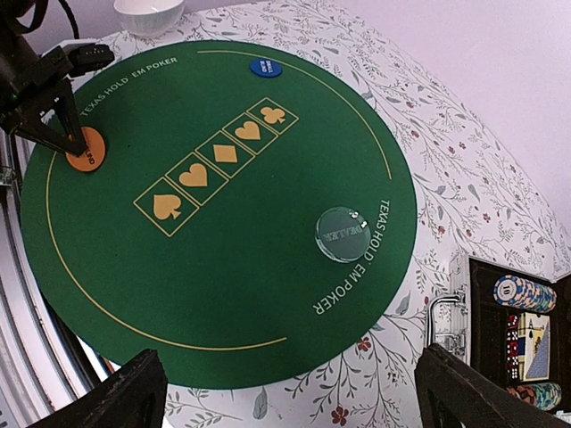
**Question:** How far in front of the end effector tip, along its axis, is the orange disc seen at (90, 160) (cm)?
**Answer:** 21.1 cm.

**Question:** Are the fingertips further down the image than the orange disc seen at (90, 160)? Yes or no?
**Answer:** Yes.

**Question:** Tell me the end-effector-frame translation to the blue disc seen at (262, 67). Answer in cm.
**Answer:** Left: 3.6 cm, up: 10.5 cm and forward: 40.9 cm.

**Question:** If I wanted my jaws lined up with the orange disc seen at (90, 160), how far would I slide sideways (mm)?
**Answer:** Left: 210 mm.

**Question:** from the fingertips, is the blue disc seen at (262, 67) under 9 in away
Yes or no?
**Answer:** No.

